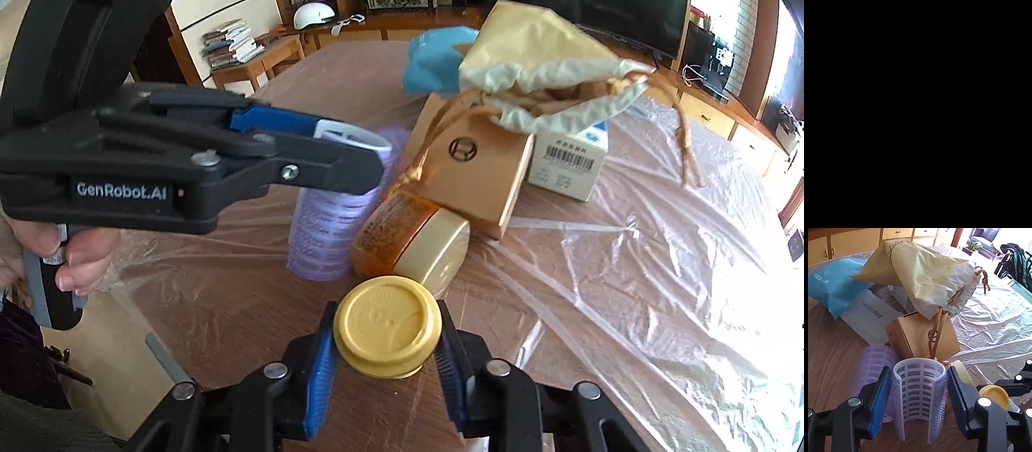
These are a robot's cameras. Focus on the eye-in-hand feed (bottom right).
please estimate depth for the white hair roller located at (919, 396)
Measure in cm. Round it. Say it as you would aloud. Thirteen centimetres
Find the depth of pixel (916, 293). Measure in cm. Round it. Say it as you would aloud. Fourteen centimetres
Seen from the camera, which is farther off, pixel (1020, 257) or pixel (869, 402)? Pixel (1020, 257)
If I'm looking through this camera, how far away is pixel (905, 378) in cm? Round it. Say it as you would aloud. Twelve centimetres
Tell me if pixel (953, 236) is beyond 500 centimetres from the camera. No
